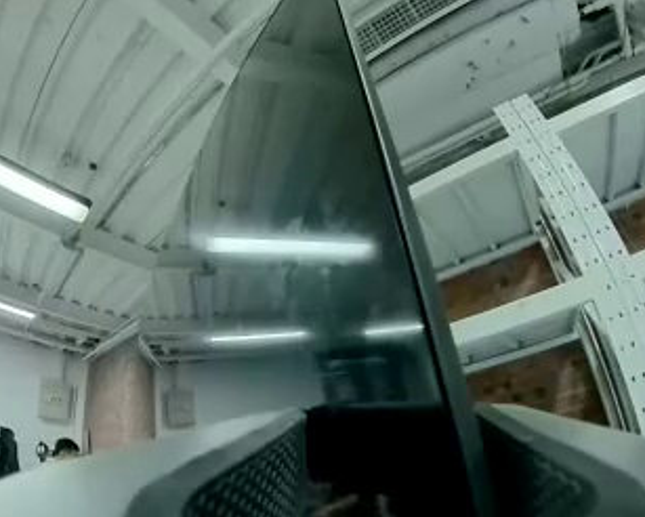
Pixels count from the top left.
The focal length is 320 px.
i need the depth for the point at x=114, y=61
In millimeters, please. 1398mm.
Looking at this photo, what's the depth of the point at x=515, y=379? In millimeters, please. 1036mm.
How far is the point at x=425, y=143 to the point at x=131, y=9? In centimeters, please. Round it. 164cm.
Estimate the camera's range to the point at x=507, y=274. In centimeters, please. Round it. 120cm.
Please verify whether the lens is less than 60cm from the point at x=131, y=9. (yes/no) No.
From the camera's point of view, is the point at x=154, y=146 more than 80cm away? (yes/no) Yes.
